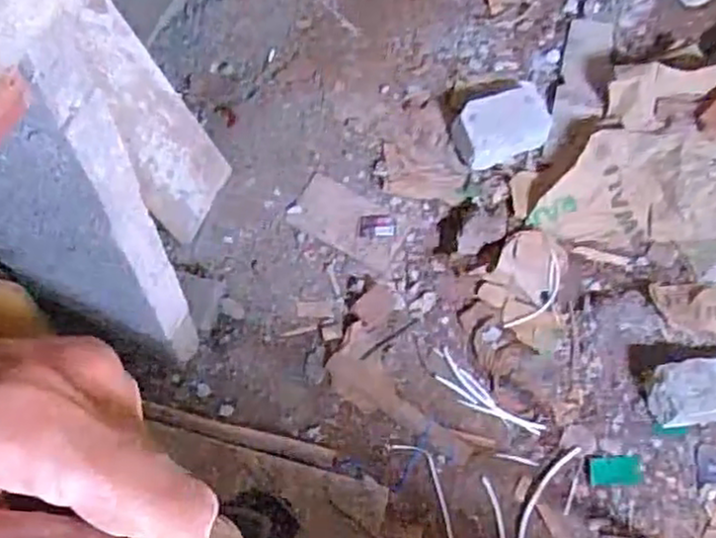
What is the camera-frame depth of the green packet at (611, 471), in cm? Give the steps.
Opposite edges: (586, 471), (643, 469)
True size across the line of sight ≈ 10.6 cm
Apparent size = √((643 - 586)² + (471 - 469)²) = 57 px
Focal length ≈ 720 px
Distance = focal length · true size / apparent size = 720 · 10.6 / 57 = 133.9 cm
